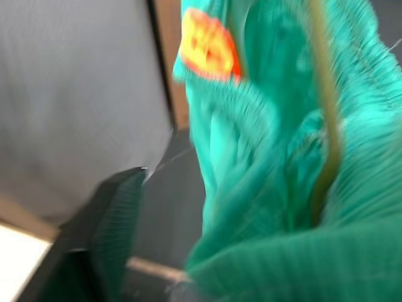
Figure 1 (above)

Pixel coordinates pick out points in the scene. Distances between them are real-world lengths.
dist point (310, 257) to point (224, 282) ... 2.4 cm
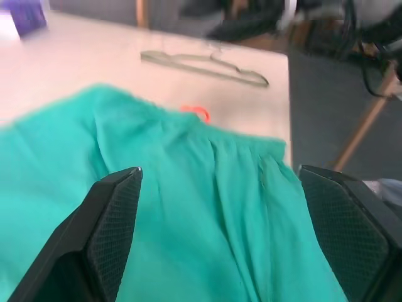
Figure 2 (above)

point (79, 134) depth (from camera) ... 28.7 cm
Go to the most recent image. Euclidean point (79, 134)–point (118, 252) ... 24.7 cm
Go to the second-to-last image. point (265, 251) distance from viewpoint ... 6.4 cm
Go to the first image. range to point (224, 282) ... 6.9 cm
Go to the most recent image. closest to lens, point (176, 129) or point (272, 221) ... point (272, 221)
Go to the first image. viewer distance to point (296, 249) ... 6.2 cm
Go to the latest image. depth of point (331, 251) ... 8.0 cm
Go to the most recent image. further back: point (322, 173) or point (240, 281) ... point (240, 281)
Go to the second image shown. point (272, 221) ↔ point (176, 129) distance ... 14.6 cm
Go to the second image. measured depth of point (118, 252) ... 7.5 cm
